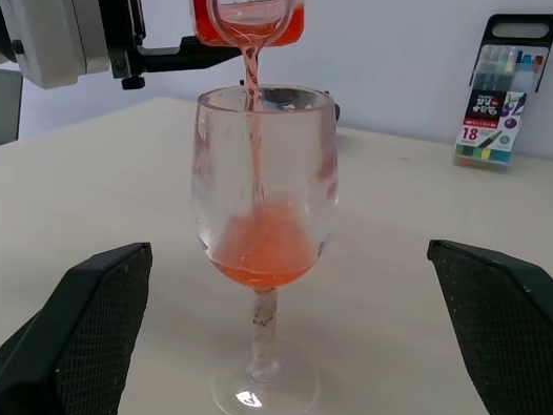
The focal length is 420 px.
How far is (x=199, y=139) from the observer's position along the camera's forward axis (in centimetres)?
17.1

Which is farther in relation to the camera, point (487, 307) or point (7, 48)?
point (7, 48)

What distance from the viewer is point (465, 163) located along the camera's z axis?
571 mm

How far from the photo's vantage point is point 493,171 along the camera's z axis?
0.546 m

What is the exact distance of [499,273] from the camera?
7.9 centimetres

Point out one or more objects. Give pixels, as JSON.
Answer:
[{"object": "orange-red drink", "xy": [252, 122]}]

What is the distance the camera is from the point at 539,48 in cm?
52.7

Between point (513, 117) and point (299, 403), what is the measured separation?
45.7 cm

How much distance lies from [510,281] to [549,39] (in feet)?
1.885

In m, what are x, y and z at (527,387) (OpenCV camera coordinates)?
(0.041, 0.030, 0.070)

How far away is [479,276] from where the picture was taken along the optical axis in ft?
0.279

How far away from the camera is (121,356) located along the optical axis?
0.254ft

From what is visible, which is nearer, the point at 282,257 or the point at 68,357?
the point at 68,357

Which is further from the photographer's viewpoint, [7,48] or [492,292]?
[7,48]

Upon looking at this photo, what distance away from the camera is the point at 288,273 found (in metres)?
0.184

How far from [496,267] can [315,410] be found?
0.184 metres

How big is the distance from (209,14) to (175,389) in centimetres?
20.4

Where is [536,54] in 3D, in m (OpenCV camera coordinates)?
(0.317, -0.188, 0.528)
